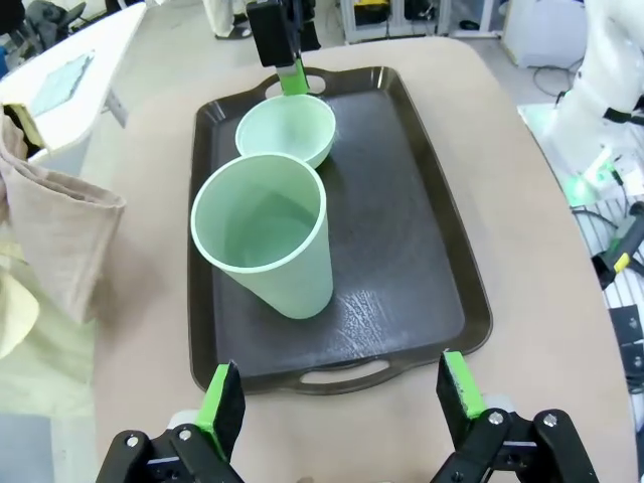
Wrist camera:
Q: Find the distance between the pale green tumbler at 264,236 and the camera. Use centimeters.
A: 31.3 cm
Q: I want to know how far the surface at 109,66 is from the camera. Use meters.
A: 0.666 m
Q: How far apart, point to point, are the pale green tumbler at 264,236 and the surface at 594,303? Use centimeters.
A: 35.9 cm
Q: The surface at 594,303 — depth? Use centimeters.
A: 32.1 cm
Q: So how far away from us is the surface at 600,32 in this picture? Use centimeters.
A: 34.2 cm
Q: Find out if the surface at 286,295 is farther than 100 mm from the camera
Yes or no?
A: yes
